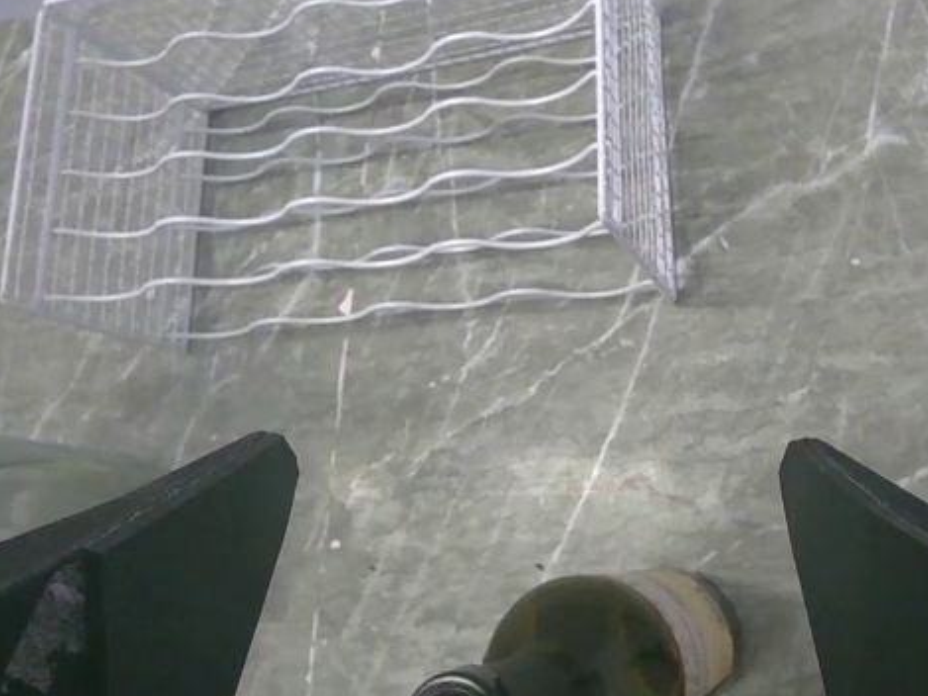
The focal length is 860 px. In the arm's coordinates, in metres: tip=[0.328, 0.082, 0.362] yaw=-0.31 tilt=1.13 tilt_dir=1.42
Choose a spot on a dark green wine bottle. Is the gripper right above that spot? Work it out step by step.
Dark green wine bottle: pixel (614, 645)
Going straight down, the gripper lands at: (761, 518)
Error right in the picture ~ -0.029 m
Error up in the picture ~ -0.049 m
Picture right, in the arm's axes = (cos(yaw), sin(yaw)) = (cos(-0.31), sin(-0.31)) = (0.952, -0.305)
Picture up, in the arm's axes = (-sin(yaw), cos(yaw)) = (0.305, 0.952)
Move = error right * picture right + error up * picture up = -0.029 * (0.952, -0.305) + (-0.049) * (0.305, 0.952) = (-0.043, -0.038) m
New position = tip + move = (0.328, 0.082) + (-0.043, -0.038) = (0.285, 0.044) m
Distance to move = sqrt((-0.043)**2 + (-0.038)**2) = 0.057 m
Lined up (within 0.02 m)? 0.057 >= 0.02, so no
